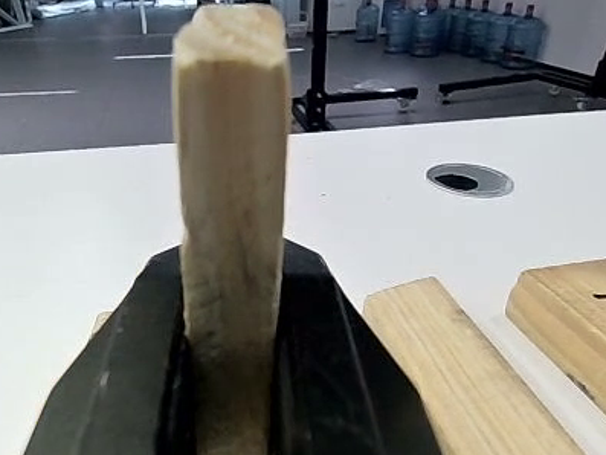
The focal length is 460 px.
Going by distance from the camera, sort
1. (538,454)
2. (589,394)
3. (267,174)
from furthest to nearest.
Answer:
1. (589,394)
2. (538,454)
3. (267,174)

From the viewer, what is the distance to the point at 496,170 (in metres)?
0.323

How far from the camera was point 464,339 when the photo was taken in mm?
169

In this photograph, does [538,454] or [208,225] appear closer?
[208,225]

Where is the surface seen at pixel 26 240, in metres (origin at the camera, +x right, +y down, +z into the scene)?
(-0.150, 0.007, 0.236)

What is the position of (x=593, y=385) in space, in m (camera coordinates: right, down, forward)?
(0.100, 0.055, 0.177)

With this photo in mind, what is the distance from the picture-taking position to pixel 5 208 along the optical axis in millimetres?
261

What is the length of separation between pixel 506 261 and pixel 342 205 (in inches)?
3.51

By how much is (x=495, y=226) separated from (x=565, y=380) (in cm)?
10.0

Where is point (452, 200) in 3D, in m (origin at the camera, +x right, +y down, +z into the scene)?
(0.088, -0.016, 0.289)

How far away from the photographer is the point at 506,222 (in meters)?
0.271

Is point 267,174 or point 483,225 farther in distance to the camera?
point 483,225

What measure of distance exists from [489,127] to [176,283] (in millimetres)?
375

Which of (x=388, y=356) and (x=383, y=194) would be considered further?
(x=383, y=194)

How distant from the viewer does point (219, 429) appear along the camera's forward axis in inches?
2.76

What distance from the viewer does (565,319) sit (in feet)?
0.615

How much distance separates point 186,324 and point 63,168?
292 mm

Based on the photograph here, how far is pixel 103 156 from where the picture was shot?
32.3 centimetres

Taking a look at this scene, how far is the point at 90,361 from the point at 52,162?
305mm

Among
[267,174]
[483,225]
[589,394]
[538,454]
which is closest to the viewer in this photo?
[267,174]

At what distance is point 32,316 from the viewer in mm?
191

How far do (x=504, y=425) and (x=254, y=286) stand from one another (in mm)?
117

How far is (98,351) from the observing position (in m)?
0.059
